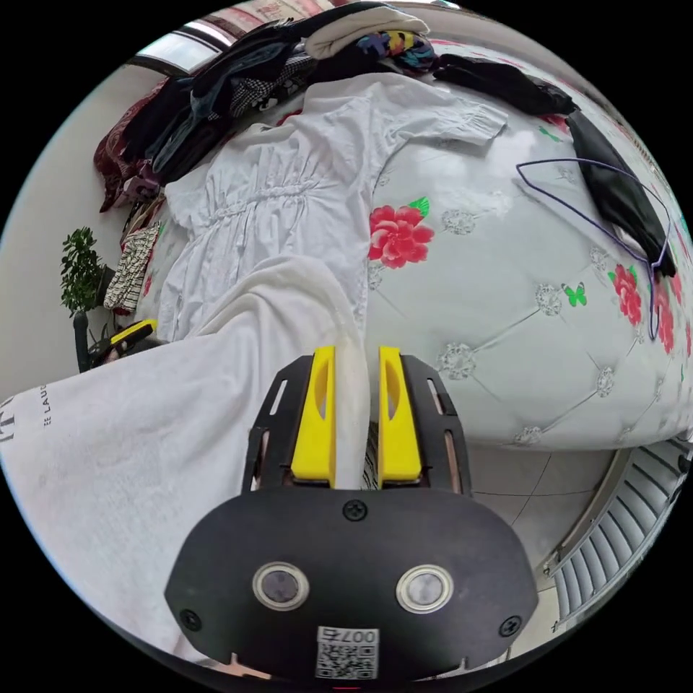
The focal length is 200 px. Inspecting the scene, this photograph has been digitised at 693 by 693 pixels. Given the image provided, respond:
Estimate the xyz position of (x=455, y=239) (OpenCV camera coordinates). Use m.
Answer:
(0.095, -0.103, 0.148)

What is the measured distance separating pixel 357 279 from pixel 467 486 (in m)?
0.168

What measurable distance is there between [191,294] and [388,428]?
1.094 ft

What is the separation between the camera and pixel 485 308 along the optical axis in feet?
0.462

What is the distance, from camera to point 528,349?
128mm

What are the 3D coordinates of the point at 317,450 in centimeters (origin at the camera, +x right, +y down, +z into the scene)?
(-1.1, 3.3, 6.6)

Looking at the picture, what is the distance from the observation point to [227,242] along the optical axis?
22.9cm

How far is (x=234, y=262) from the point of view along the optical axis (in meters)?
0.223

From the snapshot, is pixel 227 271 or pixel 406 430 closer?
pixel 406 430

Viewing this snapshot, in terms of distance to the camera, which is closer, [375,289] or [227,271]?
[375,289]

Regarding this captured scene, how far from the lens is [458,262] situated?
14.8 centimetres

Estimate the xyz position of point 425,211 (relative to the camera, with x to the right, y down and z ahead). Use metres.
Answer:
(0.073, -0.136, 0.157)

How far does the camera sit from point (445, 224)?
0.151 metres

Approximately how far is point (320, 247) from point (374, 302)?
7.7 cm

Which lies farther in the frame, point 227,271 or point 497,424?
point 227,271

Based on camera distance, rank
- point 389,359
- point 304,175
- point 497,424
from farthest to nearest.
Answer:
point 304,175 > point 497,424 > point 389,359

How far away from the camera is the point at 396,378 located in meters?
0.092

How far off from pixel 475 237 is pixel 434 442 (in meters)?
0.176

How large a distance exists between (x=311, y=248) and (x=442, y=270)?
0.126 meters

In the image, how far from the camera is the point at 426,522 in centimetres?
4.0

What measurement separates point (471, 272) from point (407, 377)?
12.2 centimetres

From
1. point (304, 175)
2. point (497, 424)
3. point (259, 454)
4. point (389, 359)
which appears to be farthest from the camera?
point (304, 175)

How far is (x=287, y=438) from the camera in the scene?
0.224 ft
